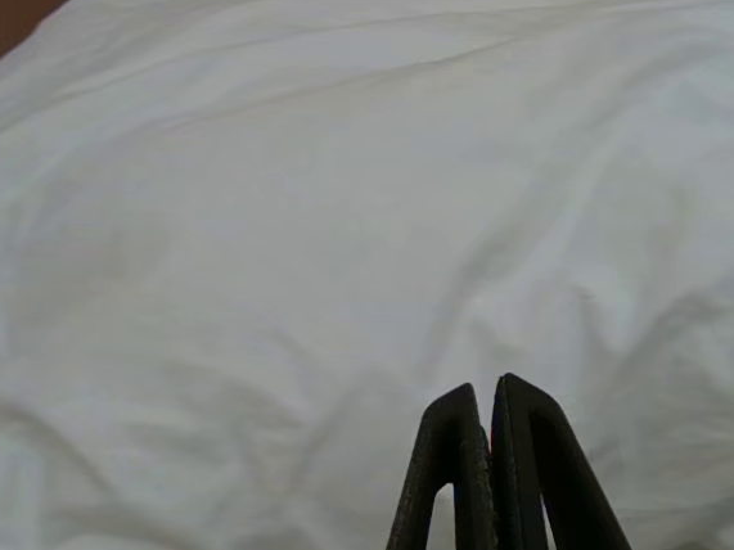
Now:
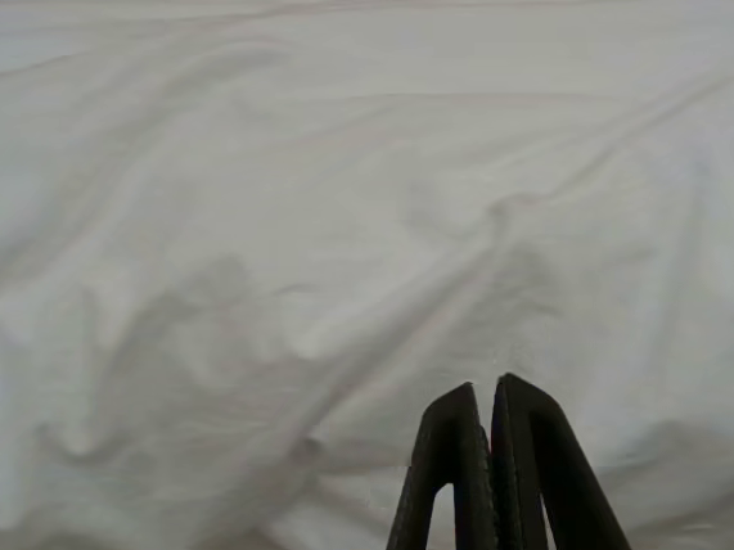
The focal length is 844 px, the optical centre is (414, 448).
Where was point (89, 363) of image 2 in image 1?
[599, 366]
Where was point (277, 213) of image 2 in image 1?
out of view
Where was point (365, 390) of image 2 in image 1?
out of view
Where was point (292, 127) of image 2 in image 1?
out of view
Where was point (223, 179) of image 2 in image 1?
[715, 175]
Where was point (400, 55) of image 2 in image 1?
out of view
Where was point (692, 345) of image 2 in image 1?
out of view
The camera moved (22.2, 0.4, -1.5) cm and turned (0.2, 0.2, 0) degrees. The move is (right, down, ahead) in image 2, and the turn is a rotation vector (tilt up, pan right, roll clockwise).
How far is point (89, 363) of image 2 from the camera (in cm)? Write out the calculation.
In image 1: (599, 366)
Lens distortion: small
Without the rotation = (599, 366) rotated by (-0.2, -0.2, 0) degrees = (596, 369)
Parallax in x = 596 - 89 = 507 px
Pixels from centre = 596 - 414 = 182 px
Depth = (focal length × move right - pixels from centre × move ahead) / parallax = (844 × 22.2 - 182 × (-1.5)) / 507 = (18736.8 - (-273)) / 507 = 19009.8 / 507 = 37.5 cm
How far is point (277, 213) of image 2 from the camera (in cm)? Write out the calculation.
In image 1: out of view, so can't triangulate
Depth by eye ≈ 38.1 cm
